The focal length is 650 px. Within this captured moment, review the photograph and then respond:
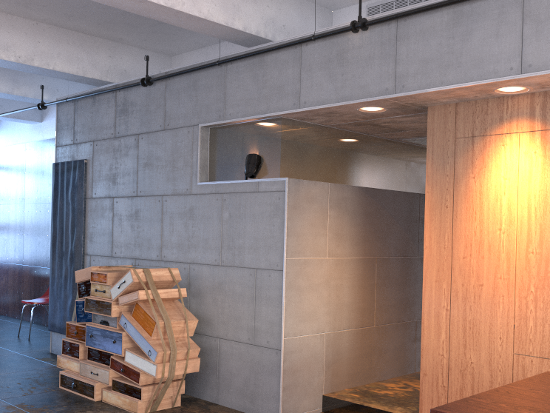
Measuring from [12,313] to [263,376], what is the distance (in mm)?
7902

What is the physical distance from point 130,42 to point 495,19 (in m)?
5.19

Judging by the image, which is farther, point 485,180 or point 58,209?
point 58,209

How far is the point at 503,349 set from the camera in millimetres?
4688

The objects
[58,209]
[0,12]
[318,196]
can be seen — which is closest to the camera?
[318,196]

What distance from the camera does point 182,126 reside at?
22.6ft

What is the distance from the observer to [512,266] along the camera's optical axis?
4.68 meters

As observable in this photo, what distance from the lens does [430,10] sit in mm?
4641

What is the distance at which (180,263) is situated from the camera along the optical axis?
22.3 ft

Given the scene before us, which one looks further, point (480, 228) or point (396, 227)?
point (396, 227)

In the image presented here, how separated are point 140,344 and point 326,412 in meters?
1.81

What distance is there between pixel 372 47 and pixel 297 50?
82cm

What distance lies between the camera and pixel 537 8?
4.15 m

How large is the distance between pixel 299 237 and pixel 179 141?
1875 mm

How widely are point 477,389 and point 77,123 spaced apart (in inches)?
235

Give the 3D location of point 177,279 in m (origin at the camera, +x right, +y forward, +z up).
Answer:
(-0.93, 6.28, -0.70)

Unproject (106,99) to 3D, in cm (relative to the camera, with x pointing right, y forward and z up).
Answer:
(-201, 801, 127)

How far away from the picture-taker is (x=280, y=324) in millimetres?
5692

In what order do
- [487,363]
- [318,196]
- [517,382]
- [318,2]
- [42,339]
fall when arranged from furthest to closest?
[42,339]
[318,2]
[318,196]
[487,363]
[517,382]

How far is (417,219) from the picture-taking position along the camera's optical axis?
711 centimetres

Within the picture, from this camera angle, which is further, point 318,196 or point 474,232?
point 318,196

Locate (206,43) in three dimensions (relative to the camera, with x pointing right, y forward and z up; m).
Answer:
(-0.83, 8.21, 2.00)

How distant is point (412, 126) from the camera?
6.27 metres
